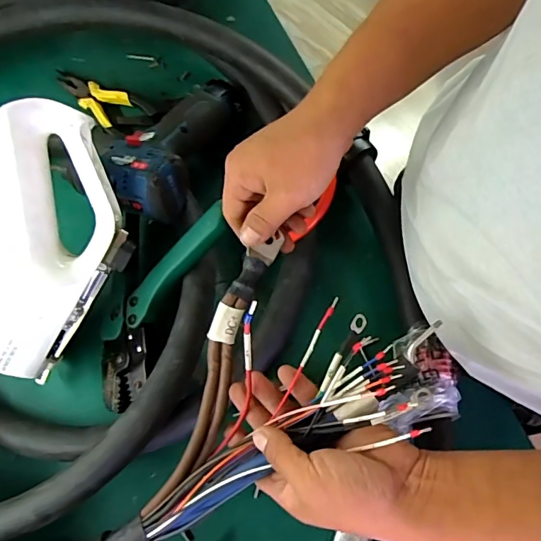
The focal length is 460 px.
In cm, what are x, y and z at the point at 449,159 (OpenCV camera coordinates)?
(11.7, -7.1, 29.9)

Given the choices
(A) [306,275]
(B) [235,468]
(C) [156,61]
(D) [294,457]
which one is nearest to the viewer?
(D) [294,457]

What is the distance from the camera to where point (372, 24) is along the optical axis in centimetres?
31.4

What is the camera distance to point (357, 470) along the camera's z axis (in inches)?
10.98

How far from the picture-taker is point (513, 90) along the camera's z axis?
0.231m

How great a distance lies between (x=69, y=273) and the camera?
402 mm

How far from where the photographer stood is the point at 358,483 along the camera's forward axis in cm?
27.1

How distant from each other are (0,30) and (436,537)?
0.656 metres

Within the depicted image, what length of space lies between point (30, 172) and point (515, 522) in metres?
0.423

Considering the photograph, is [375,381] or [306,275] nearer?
[375,381]

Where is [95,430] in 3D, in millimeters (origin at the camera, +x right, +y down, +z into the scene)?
(-155, 143, 408)

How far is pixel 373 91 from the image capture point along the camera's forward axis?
1.067 ft

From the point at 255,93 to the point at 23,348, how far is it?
0.340 metres

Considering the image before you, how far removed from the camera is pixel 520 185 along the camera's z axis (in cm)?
24.2

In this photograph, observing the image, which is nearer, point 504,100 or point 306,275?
point 504,100

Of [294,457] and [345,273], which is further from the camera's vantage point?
[345,273]

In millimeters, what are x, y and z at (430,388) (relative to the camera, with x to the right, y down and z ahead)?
(137, 101, 382)

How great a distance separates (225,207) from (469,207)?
18.0cm

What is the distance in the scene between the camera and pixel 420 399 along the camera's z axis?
0.377 metres

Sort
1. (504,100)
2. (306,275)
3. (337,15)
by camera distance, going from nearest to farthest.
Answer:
(504,100) < (306,275) < (337,15)

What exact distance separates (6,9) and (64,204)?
0.247m

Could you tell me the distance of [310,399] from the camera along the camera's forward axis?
341 millimetres

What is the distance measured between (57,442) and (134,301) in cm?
13.9
